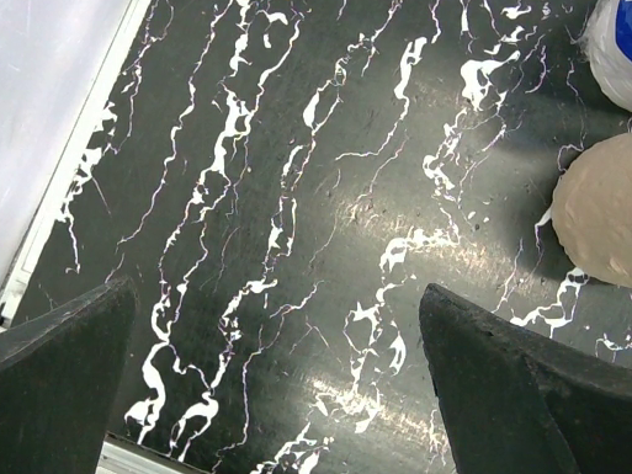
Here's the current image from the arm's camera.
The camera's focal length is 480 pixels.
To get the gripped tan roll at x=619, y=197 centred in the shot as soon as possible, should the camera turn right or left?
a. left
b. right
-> b
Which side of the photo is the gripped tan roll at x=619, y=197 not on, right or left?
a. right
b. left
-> b
